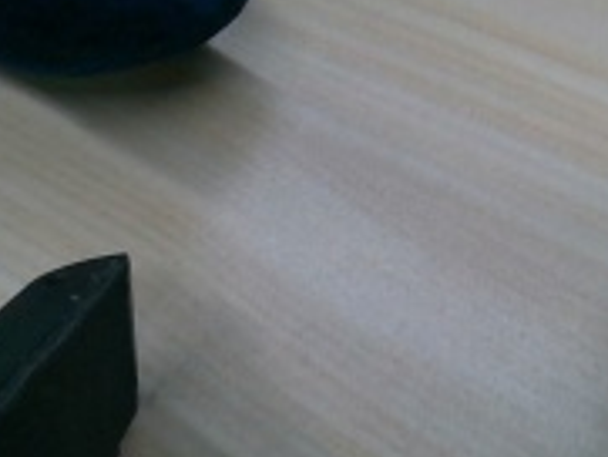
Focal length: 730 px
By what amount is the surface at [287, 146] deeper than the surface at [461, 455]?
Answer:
25 millimetres
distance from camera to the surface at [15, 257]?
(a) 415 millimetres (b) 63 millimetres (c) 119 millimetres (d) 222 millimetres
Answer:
c
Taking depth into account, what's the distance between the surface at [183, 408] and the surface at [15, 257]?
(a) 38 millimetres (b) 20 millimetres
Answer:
a
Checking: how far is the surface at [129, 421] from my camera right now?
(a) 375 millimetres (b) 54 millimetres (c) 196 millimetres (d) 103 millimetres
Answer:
d
